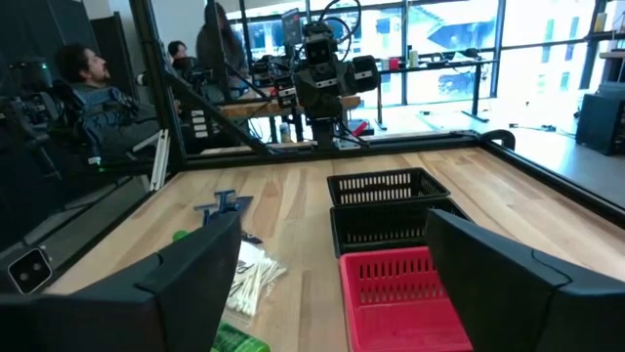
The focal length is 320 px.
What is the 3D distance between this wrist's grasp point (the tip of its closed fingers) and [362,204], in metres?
0.308

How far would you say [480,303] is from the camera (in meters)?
0.080

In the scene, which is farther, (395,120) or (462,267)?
(395,120)

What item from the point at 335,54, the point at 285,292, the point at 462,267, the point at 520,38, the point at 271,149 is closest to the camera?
the point at 462,267

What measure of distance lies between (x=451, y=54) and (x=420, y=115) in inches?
31.93

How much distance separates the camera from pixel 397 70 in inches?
153.37

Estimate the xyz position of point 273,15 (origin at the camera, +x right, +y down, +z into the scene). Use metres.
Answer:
(-0.413, -1.798, 3.564)

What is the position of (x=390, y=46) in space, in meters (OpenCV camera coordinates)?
(0.969, -1.574, 3.880)

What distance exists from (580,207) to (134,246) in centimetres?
64.8

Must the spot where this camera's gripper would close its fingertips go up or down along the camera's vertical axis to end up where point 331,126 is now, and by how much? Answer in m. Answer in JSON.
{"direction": "up", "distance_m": 0.132}

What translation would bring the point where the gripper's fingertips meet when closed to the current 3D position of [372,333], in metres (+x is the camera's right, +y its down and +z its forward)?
(0.045, 0.123, 0.174)

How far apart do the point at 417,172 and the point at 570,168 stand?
2.813 metres

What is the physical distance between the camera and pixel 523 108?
3.743m

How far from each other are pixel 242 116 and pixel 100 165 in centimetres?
94.8

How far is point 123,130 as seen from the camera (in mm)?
860

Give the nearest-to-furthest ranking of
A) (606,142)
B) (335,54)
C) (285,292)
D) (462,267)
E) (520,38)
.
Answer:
(462,267) → (285,292) → (335,54) → (606,142) → (520,38)

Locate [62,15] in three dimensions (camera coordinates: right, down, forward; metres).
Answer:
(-2.166, -1.400, 2.760)

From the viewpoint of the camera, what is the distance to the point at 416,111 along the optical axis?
4.016 meters

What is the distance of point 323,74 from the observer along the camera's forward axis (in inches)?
22.23

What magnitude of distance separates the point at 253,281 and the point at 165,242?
0.200 m

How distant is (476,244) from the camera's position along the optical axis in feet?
0.265

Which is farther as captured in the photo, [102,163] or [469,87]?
[469,87]

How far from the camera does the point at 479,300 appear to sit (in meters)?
0.080

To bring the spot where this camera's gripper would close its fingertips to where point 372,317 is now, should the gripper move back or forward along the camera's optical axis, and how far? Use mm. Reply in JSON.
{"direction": "forward", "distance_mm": 191}

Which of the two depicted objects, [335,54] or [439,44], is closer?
[335,54]

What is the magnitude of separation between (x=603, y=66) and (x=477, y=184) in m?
4.199

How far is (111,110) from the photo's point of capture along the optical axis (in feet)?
2.730
